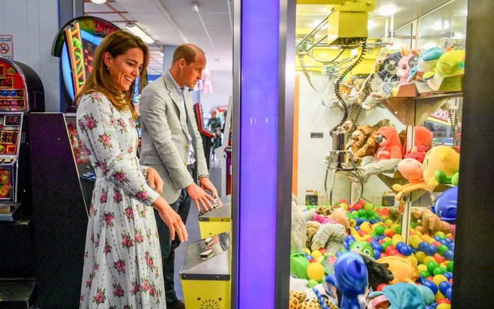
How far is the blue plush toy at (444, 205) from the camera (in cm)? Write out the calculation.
Opposite edges: (451, 187), (451, 224)
Real size ≈ 14.4 cm
Size in the image = 224 - 187 = 37 px
Focal length ≈ 340 px
Depth = focal length × real size / size in the image = 340 × 14.4 / 37 = 132.3 cm
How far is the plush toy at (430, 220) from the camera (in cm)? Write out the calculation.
Opposite edges: (413, 208), (452, 233)
Real size ≈ 35.7 cm
Size in the image = √((452 - 413)² + (233 - 208)²) = 46 px
Depth = focal length × real size / size in the image = 340 × 35.7 / 46 = 263.9 cm
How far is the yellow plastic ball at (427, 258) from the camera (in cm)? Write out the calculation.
Opposite edges: (416, 253), (435, 261)
Real size ≈ 13.5 cm
Size in the image = √((435 - 416)² + (261 - 253)²) = 21 px
Depth = focal length × real size / size in the image = 340 × 13.5 / 21 = 218.6 cm
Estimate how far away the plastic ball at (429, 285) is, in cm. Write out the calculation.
Opposite edges: (419, 278), (437, 291)
Real size ≈ 12.2 cm
Size in the image = √((437 - 419)² + (291 - 278)²) = 22 px
Depth = focal length × real size / size in the image = 340 × 12.2 / 22 = 188.5 cm
